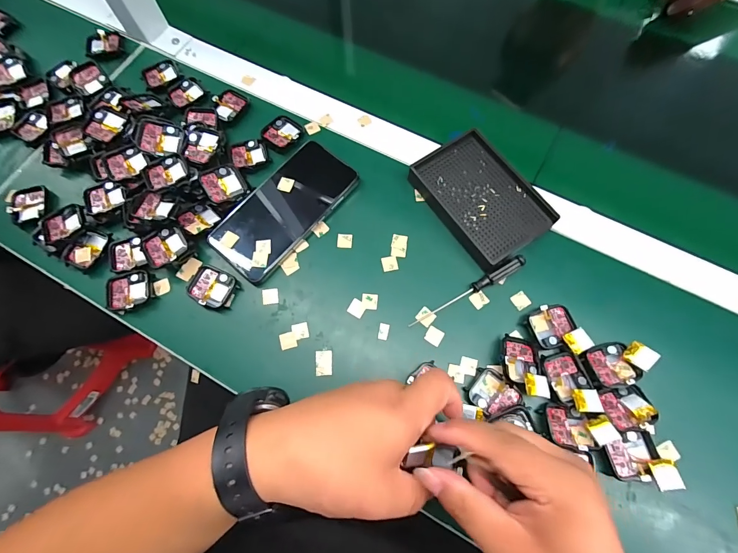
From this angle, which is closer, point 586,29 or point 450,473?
point 450,473

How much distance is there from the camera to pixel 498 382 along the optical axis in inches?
12.85

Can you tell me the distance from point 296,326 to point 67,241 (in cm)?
25.6

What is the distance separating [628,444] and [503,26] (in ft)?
3.365

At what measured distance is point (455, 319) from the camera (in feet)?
1.150

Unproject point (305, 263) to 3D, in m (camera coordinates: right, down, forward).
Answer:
(-0.067, -0.014, 0.374)

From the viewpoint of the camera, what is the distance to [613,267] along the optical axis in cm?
36.3

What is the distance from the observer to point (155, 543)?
8.86 inches

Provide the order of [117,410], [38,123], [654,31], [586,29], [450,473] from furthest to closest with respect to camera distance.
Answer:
[117,410]
[586,29]
[654,31]
[38,123]
[450,473]

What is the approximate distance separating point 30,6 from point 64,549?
66.3 cm

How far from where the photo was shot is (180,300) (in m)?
0.362

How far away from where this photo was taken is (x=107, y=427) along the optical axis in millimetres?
986

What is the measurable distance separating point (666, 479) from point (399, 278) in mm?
278

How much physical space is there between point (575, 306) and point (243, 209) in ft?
1.157

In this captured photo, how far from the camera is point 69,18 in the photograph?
18.82 inches

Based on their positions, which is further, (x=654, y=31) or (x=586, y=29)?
(x=586, y=29)

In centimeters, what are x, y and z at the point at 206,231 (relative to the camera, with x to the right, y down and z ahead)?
(-16.9, -4.7, 37.2)

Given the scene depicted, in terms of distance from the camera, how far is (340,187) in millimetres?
386

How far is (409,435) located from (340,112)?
36.9 centimetres

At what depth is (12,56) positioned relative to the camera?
0.449 m

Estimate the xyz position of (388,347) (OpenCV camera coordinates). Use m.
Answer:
(0.018, 0.068, 0.344)

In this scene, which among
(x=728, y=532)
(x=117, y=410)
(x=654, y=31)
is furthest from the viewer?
(x=117, y=410)

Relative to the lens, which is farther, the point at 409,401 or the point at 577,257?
the point at 577,257
